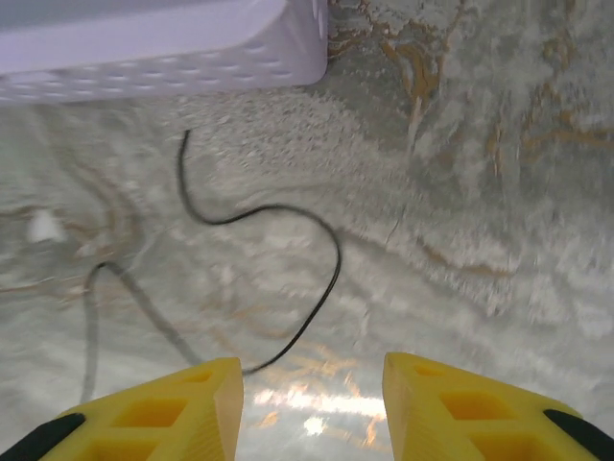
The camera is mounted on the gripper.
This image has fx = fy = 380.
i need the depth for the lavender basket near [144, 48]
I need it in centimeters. About 8.5 cm from the camera.
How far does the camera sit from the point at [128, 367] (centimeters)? I'd estimate 19.1 cm.
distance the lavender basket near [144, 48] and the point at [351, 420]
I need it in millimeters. Close to 161 mm.
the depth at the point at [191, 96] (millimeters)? The depth is 171 mm.
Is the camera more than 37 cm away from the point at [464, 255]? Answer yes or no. no
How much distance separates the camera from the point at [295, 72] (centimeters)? The depth is 13.4 cm.
